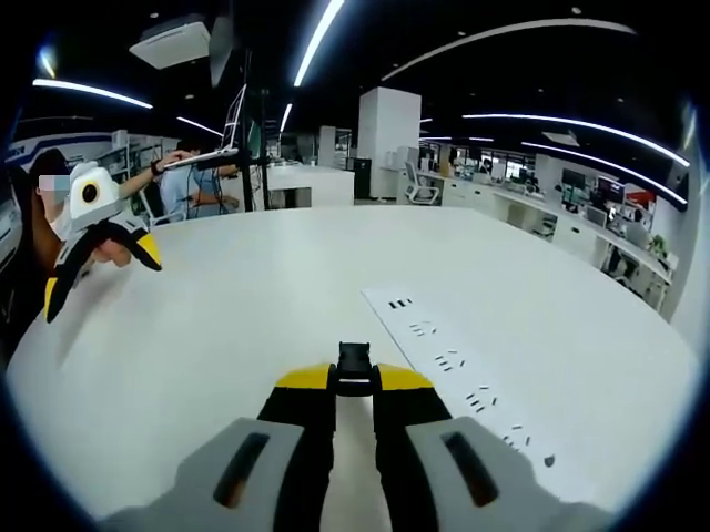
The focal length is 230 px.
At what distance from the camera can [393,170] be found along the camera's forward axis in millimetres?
4069

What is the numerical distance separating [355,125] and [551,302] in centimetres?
603.5

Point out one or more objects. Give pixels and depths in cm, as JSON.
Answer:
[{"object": "white power strip", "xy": [466, 377], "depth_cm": 14.5}, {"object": "white worktop", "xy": [279, 288], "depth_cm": 25.1}]

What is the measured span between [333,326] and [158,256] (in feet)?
0.613

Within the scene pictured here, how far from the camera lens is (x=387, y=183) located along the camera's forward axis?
14.918 feet

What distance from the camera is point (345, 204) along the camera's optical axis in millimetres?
2108

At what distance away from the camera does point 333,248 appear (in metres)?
0.361

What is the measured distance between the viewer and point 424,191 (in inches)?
118.95

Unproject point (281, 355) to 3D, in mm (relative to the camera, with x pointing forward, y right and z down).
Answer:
(164, -55, 69)

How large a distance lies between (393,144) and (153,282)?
4.952 m

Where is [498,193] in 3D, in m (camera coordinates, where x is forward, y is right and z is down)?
(1.996, 1.503, -0.743)

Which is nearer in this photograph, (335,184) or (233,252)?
(233,252)

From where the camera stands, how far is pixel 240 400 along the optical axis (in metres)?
0.122

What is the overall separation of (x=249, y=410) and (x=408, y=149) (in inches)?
158.22

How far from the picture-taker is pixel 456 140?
4.871 metres

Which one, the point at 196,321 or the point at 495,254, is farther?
the point at 495,254

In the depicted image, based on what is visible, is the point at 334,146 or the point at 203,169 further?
the point at 334,146

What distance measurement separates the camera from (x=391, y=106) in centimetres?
400.3
